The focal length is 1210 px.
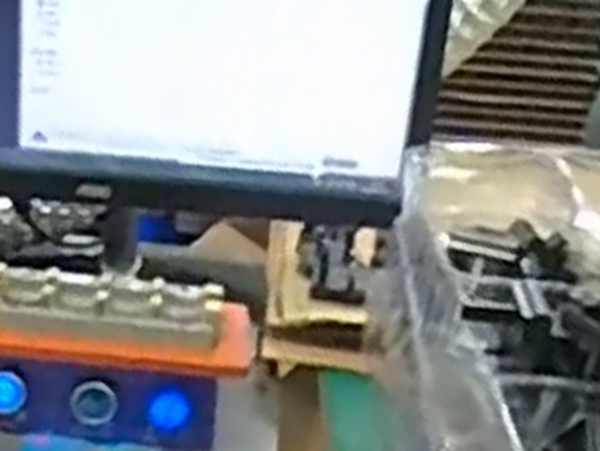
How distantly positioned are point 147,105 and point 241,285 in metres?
0.370

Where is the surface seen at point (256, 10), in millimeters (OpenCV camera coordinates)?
(-29, -145, 811)

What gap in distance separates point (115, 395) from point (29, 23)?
25.5cm

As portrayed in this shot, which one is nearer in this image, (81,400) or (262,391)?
(81,400)

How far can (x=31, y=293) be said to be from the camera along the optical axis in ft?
2.631

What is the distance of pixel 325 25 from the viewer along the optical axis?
81.6 centimetres

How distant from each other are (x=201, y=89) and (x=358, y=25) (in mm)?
127

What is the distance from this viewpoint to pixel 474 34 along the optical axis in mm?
1133

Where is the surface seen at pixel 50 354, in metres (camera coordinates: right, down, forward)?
(-0.164, 0.085, 0.793)

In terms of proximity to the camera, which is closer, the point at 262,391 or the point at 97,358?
the point at 97,358

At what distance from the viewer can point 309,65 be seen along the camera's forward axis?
841 millimetres

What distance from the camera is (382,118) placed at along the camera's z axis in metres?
0.845

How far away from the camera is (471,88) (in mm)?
1520

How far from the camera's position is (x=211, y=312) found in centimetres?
81.9

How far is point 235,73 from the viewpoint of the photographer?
0.858m

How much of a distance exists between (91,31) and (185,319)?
20.6 centimetres

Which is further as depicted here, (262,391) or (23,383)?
(262,391)

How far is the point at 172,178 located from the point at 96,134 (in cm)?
6.6

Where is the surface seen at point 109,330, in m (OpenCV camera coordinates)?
(-0.127, 0.070, 0.802)

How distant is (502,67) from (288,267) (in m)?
0.620

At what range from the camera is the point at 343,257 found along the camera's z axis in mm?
990
